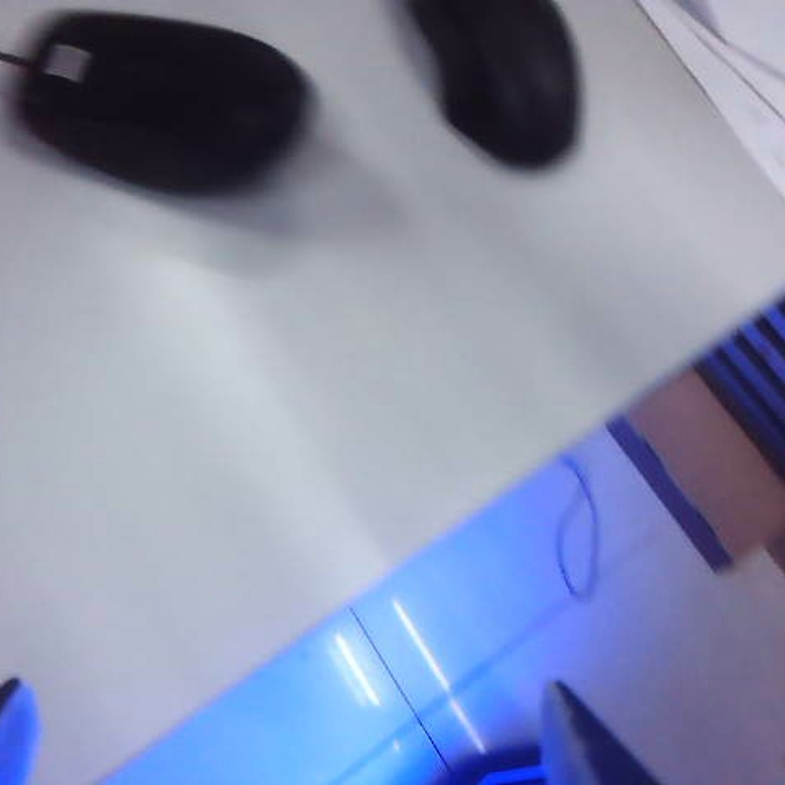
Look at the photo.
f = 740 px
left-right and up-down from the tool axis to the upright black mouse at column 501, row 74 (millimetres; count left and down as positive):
[-68, -45]
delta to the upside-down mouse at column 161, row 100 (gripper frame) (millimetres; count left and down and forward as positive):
[62, -42, 219]
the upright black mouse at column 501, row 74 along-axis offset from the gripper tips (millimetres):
279
